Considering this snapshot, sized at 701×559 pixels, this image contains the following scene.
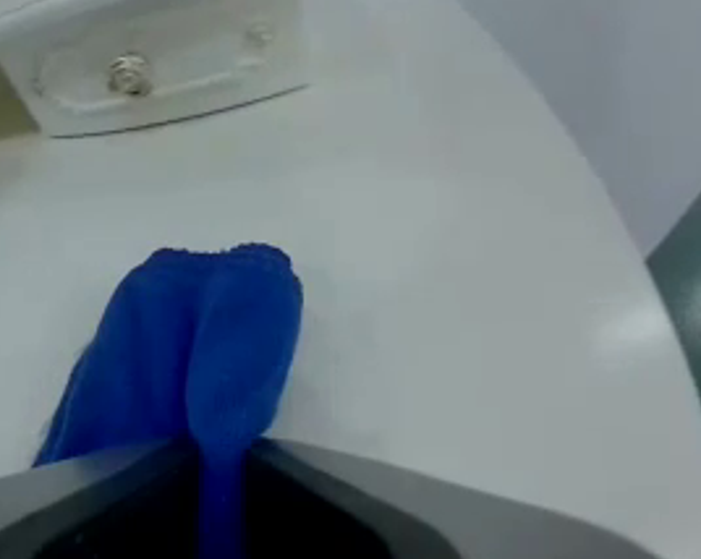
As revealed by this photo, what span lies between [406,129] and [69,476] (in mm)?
195

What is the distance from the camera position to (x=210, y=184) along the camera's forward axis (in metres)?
0.175

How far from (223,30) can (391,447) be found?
19.1 centimetres

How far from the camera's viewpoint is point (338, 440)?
0.404 feet

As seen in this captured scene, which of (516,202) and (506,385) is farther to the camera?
(516,202)

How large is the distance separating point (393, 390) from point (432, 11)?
10.55 inches

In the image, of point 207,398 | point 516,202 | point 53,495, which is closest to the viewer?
point 53,495

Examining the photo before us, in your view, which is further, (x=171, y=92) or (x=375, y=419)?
(x=171, y=92)

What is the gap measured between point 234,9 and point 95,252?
134 mm

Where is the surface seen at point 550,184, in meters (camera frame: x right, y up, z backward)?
(0.092, 0.041, -0.179)

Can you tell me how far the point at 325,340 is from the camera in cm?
13.9

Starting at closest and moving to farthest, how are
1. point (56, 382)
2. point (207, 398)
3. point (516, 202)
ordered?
point (207, 398)
point (56, 382)
point (516, 202)

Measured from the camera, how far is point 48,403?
11.8cm

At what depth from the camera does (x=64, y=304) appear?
139mm

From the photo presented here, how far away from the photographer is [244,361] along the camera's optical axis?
0.107 meters

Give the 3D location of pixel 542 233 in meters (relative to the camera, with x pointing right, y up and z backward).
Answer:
(0.079, 0.018, -0.165)

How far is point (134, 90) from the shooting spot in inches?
6.65

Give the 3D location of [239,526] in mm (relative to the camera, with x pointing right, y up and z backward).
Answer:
(-26, -68, -96)

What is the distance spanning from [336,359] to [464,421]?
4.6 centimetres

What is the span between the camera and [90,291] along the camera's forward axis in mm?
143

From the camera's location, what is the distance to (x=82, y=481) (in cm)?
6.6

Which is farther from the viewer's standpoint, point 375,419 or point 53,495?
point 375,419

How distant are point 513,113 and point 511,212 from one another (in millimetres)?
69
